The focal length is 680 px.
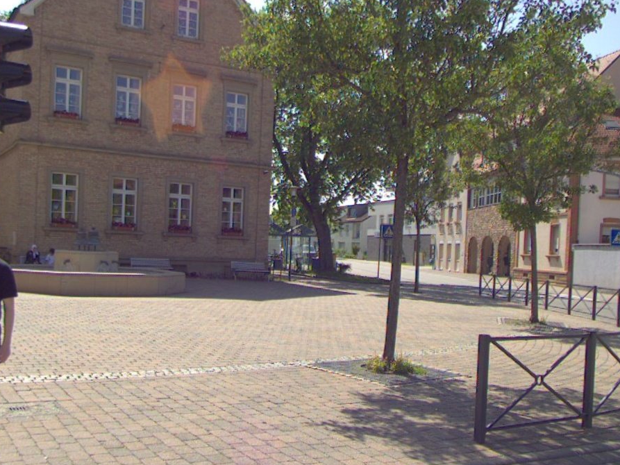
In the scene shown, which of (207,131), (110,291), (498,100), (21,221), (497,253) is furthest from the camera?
(497,253)

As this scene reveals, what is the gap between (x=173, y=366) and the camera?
8.54m

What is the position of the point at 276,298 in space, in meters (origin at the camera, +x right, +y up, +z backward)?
(-0.94, -1.72, -18.54)

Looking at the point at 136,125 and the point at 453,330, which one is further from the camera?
the point at 136,125

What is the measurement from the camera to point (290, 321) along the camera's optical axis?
45.8 ft

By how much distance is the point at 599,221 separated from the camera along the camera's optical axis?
1596 inches

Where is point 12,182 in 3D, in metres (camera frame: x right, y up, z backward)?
(-11.87, 1.94, -26.26)

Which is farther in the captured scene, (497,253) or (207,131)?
(497,253)

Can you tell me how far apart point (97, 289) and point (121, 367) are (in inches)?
422

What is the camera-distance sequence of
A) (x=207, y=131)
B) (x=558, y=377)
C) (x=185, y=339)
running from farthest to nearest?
(x=207, y=131) > (x=185, y=339) > (x=558, y=377)

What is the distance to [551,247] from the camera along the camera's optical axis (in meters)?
42.3

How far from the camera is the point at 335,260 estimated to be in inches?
1466

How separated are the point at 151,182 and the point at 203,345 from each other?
63.4 feet

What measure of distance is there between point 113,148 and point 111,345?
19.3m

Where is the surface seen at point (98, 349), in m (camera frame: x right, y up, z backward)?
(-2.90, -1.54, -9.07)

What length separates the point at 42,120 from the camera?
85.4 feet

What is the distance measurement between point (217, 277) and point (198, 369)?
1864 centimetres

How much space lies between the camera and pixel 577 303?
25.5 m

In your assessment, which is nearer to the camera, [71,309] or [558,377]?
[558,377]

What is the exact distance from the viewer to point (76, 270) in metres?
17.9

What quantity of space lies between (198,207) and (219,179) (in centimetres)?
161

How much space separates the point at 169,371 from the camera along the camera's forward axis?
8.27m

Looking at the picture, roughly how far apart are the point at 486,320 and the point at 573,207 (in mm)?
25476
